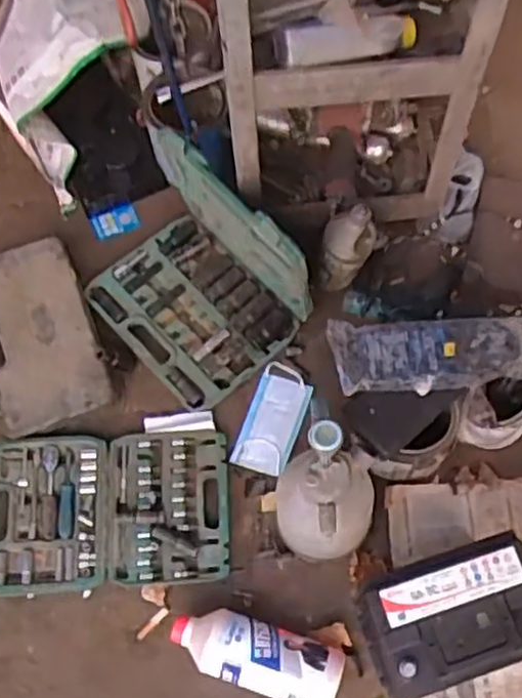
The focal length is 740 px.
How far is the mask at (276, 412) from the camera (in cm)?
124.9
